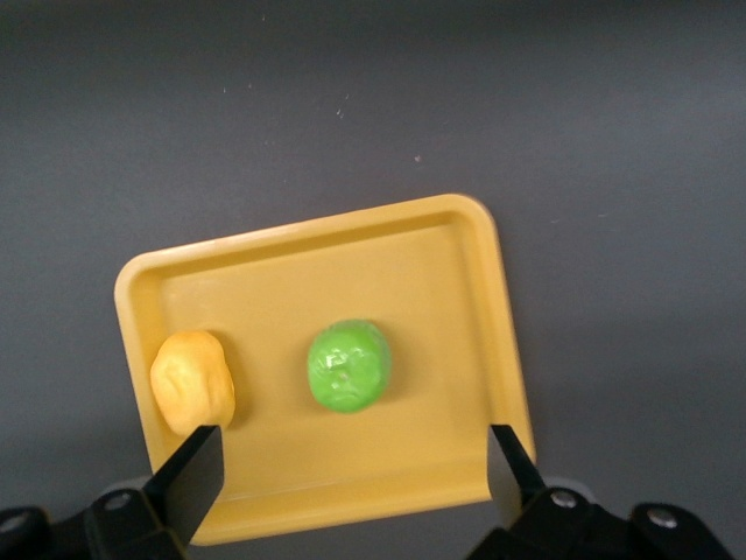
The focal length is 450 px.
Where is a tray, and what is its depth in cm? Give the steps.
Location: (413, 267)
Opposite edges: (297, 223), (354, 520)
Span in pixels = √((354 - 297)² + (520 - 223)²) = 302 px
Actual span ≈ 26.6 cm
Distance from the camera = focal length × actual span / span in pixels = 450 × 26.6 / 302 = 39.6 cm
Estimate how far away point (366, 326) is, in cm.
39.5
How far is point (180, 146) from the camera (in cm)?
41.1
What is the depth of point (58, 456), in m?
0.429
